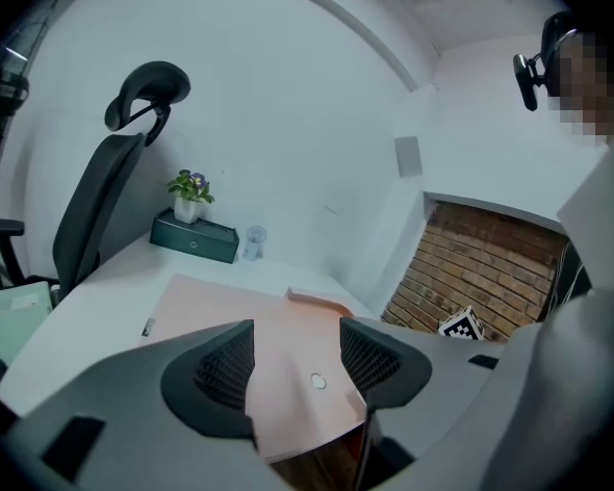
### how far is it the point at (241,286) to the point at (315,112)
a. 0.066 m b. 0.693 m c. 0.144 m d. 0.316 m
b. 0.693 m

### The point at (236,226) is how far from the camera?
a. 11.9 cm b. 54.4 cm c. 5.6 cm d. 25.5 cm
b. 54.4 cm

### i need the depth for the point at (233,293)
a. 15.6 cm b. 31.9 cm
b. 31.9 cm

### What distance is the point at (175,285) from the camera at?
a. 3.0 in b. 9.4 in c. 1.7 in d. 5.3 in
b. 9.4 in

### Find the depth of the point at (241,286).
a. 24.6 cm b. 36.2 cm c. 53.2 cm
b. 36.2 cm

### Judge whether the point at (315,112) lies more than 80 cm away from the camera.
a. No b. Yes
a. No

